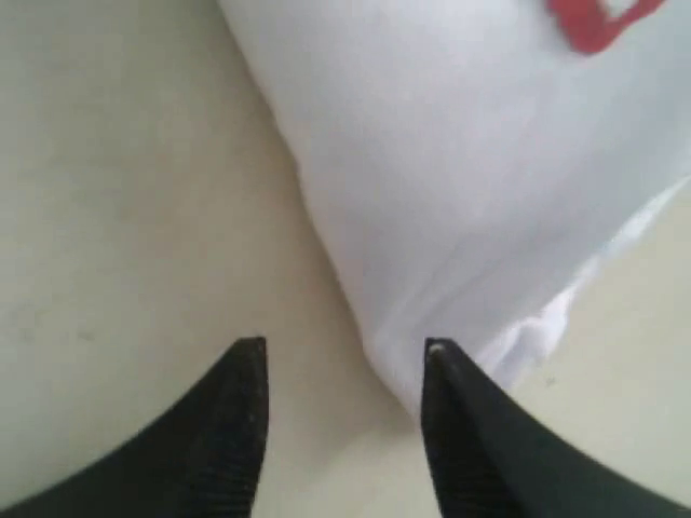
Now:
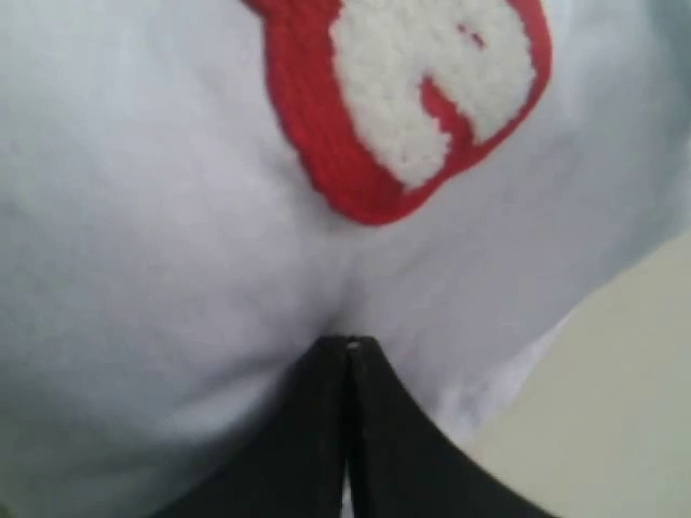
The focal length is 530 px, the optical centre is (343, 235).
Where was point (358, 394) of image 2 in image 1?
on the gripper
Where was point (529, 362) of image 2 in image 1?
[638, 220]
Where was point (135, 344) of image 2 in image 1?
[379, 162]
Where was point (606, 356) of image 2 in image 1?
out of view
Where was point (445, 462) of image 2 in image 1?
on the gripper
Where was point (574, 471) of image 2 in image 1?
[675, 318]
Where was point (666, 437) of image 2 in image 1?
out of view
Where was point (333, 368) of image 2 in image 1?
on the gripper
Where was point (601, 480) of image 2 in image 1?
out of view
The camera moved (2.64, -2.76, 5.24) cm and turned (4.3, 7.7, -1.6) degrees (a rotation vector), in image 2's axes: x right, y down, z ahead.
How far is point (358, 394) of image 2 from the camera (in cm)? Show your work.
Same point in image 1: it moves with the camera, so can't triangulate
Depth ~ 9.1 cm
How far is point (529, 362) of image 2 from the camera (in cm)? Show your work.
Same point in image 1: (638, 220)
Lens distortion: small
Corrected for the turn = (638, 220) rotated by (-4.3, -7.7, 1.6) degrees = (551, 266)
Shift in y = 266 - 362 = -96 px
Pixels from centre = 266 - 235 = 31 px
Depth = (focal length * move down - pixels from centre * move ahead) / shift = (530 * (-2.76) - 31 * 5.24) / (-96) = (-1462.8 - 162.44) / (-96) = -1625.24 / (-96) = 16.9 cm
